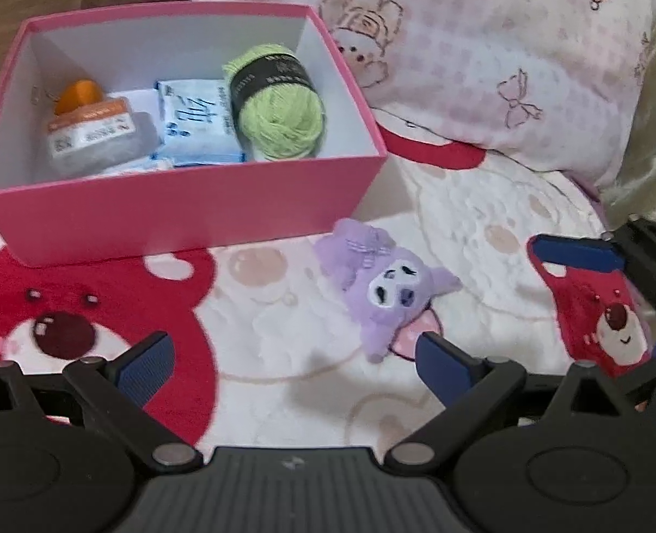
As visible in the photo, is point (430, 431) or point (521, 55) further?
point (521, 55)

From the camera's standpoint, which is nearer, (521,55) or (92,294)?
(92,294)

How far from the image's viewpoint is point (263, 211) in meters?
0.297

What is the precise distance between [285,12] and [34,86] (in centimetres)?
25.9

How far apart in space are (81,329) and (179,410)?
0.310ft

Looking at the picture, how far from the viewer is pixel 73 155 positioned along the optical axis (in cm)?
28.9

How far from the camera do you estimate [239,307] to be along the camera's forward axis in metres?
0.310

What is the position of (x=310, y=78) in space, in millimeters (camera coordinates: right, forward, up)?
(-15, 374, 187)

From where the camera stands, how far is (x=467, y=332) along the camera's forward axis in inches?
13.88

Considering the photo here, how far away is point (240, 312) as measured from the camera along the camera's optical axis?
0.308 meters

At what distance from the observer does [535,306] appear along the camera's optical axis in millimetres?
388

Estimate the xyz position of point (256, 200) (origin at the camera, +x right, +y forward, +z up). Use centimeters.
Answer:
(-5.0, 27.9, 4.6)

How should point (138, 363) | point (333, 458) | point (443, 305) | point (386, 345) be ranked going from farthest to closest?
point (443, 305), point (386, 345), point (138, 363), point (333, 458)

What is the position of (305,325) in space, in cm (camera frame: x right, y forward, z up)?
(-1.8, 31.9, -4.6)

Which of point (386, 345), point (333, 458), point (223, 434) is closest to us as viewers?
point (333, 458)

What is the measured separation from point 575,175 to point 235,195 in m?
0.476

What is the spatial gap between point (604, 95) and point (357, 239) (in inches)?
16.79

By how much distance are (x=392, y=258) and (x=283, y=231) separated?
0.093 m

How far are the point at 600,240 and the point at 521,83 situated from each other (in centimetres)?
31.1

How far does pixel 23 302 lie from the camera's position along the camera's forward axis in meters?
0.248

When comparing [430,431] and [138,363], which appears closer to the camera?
[430,431]

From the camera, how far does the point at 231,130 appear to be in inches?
13.55

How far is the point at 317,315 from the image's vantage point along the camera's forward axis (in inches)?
12.82
